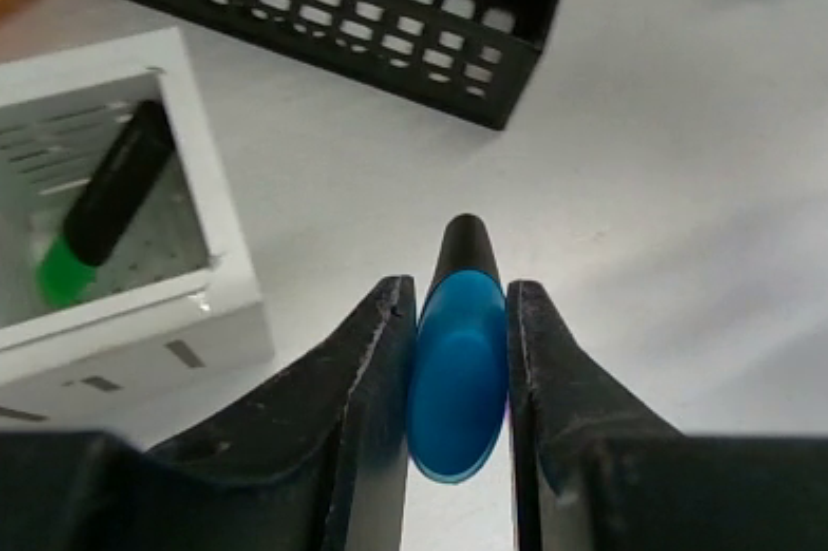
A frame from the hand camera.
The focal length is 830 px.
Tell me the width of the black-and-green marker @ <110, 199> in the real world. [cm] I'd say 2.1 cm.
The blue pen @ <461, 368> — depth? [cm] Roughly 11.8 cm.
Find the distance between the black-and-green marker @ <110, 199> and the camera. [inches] It's roughly 12.2 in from the lens.
